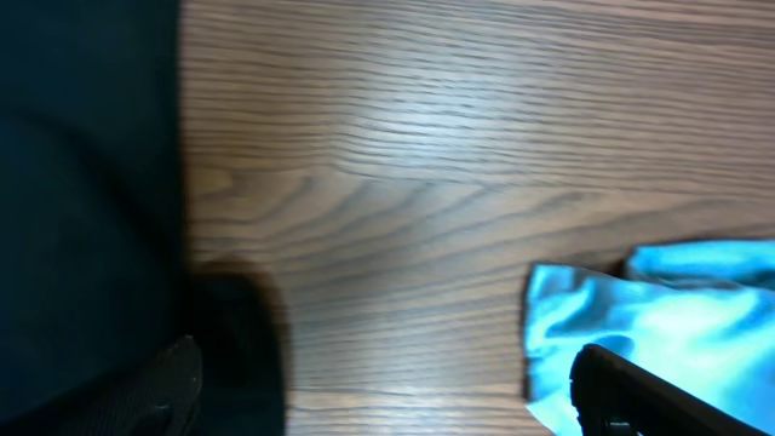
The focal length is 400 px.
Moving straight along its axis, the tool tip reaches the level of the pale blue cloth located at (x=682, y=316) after 0.11 meters.
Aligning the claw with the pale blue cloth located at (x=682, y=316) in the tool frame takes 0.17 meters to the right and 0.08 meters down.
